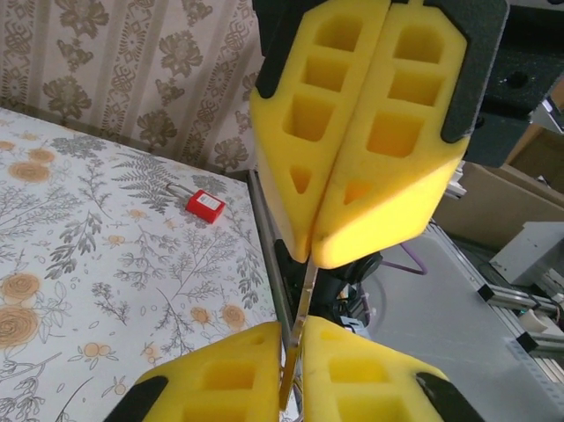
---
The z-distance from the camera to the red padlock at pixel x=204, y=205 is 0.49 metres.
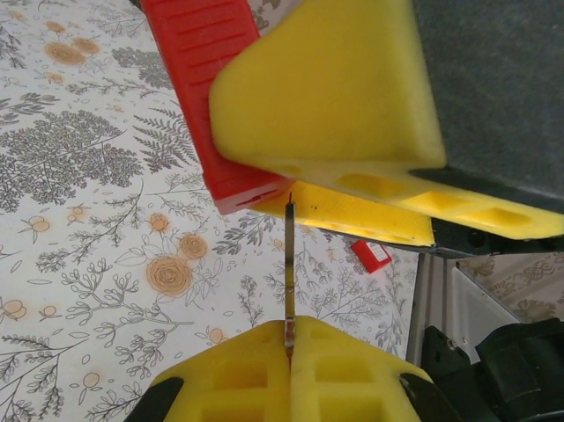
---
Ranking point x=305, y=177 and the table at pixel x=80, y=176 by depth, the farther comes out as the table at pixel x=80, y=176.
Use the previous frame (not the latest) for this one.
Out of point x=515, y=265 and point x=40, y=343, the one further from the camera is point x=515, y=265.
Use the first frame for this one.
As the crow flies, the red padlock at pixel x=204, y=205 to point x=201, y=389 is 0.44 metres.
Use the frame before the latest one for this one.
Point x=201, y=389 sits 0.06 metres from the camera.
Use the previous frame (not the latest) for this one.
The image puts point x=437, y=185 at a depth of 0.07 metres.
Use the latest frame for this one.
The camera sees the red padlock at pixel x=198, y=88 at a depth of 0.07 metres.
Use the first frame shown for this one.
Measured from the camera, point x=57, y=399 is 0.25 metres away.
